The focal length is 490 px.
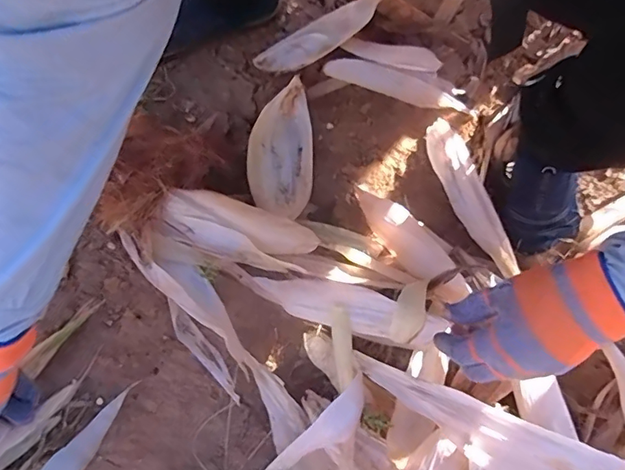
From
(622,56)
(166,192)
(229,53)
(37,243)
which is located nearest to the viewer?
(37,243)

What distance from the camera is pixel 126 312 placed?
0.540 metres

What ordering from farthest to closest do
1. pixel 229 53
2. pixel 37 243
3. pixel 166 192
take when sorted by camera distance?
pixel 229 53 > pixel 166 192 > pixel 37 243

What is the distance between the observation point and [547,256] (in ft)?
1.869

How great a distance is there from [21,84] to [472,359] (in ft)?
1.164

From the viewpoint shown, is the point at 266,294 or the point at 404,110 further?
the point at 404,110

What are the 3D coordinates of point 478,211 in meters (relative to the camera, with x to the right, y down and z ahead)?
(0.206, -0.028, 0.611)

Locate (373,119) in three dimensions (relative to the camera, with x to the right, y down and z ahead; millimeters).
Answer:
(80, -151, 649)

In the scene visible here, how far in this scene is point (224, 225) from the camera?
0.556m

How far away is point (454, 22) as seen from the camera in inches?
26.57

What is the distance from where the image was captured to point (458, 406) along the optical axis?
1.437ft

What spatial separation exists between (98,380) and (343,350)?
0.254 metres

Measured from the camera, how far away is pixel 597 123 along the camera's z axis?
46.6 cm

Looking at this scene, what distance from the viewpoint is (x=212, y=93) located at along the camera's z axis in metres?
0.653

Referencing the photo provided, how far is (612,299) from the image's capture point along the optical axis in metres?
0.342

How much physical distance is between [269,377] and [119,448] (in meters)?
0.158

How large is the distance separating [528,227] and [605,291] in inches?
9.98

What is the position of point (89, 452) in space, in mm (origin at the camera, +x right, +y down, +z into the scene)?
(-211, 205, 467)

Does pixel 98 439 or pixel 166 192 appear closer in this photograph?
pixel 98 439

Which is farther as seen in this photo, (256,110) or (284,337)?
(256,110)

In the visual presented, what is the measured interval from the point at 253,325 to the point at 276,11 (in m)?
0.456

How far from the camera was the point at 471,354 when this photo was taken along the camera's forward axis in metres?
0.382

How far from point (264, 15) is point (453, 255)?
43.5 cm
